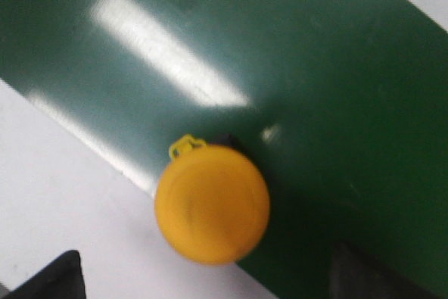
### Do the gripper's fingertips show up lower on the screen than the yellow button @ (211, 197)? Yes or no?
Yes.

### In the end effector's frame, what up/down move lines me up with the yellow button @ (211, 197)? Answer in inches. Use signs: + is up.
1.0

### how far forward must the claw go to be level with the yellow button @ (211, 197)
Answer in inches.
0.2

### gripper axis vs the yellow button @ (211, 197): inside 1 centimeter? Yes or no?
No.

